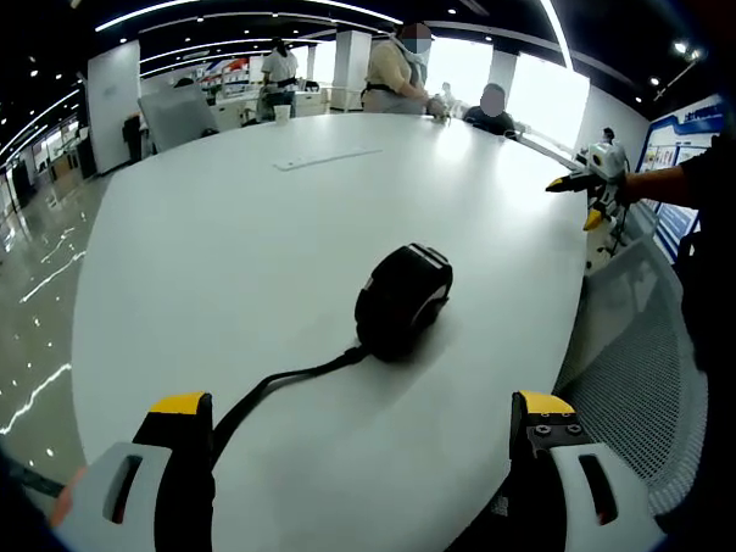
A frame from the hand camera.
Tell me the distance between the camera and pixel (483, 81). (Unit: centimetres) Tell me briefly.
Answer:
Somewhere near 357 cm.
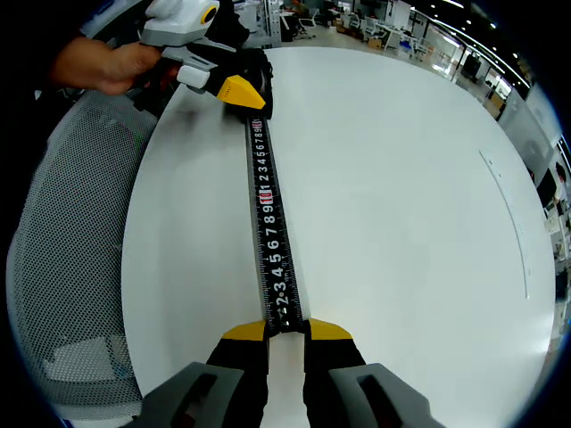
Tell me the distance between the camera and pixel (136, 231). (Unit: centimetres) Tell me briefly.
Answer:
Somewhere near 15 cm.
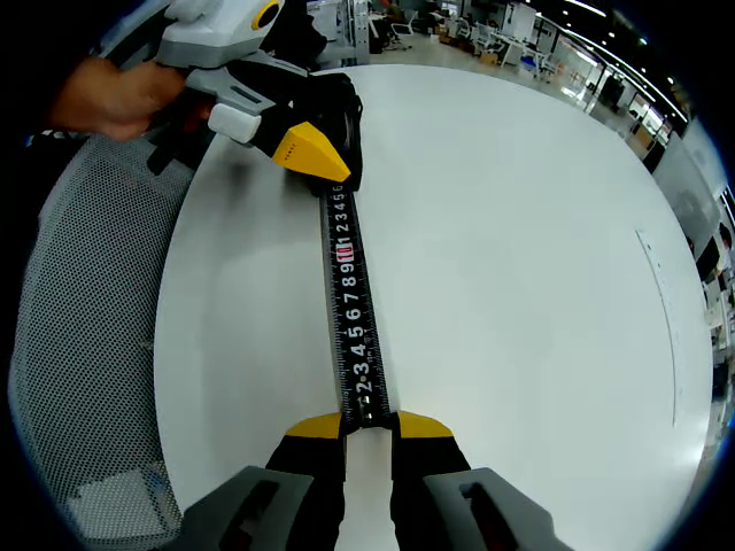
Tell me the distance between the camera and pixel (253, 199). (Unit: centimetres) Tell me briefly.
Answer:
Somewhere near 18 cm.
